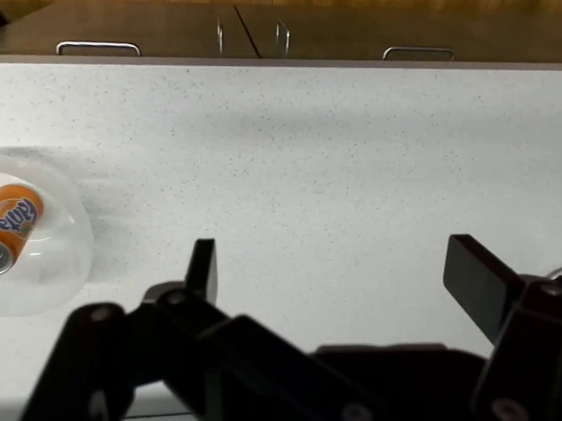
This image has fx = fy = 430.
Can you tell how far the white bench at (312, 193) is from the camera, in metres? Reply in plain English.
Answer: In this image, the depth of the white bench at (312, 193) is roughly 0.562 metres.
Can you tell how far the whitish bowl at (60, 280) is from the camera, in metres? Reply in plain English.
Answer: In this image, the depth of the whitish bowl at (60, 280) is roughly 0.507 metres.
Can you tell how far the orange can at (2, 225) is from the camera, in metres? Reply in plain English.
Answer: In this image, the depth of the orange can at (2, 225) is roughly 0.421 metres.
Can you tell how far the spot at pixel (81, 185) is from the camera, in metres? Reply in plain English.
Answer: In this image, the depth of the spot at pixel (81, 185) is roughly 0.503 metres.
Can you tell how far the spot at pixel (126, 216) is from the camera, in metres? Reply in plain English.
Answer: In this image, the depth of the spot at pixel (126, 216) is roughly 0.536 metres.
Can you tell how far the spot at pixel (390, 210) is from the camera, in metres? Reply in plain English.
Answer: In this image, the depth of the spot at pixel (390, 210) is roughly 0.599 metres.
